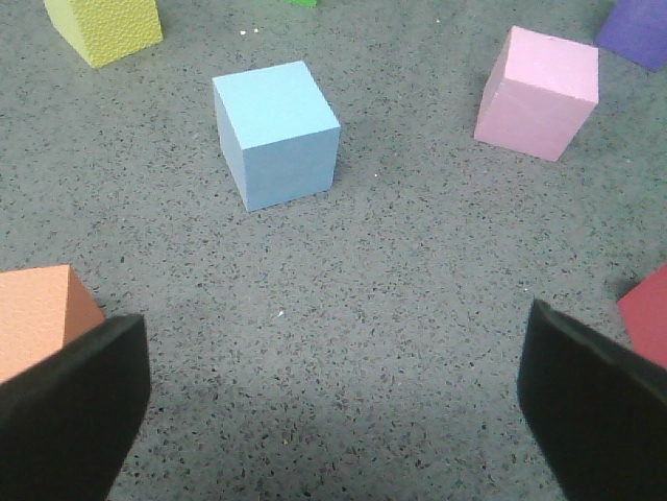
Compute the depth of the pink cube seen at (539,93) in camera coordinates. Answer in inches. 13.3 inches
I wonder if the orange cube seen at (36,314) is further away from the camera than the surface at (2,418). (yes/no) yes
What depth does the camera see the surface at (313,158) at in inches? 12.2 inches
the surface at (635,256) vs the surface at (357,425), which is further away the surface at (635,256)
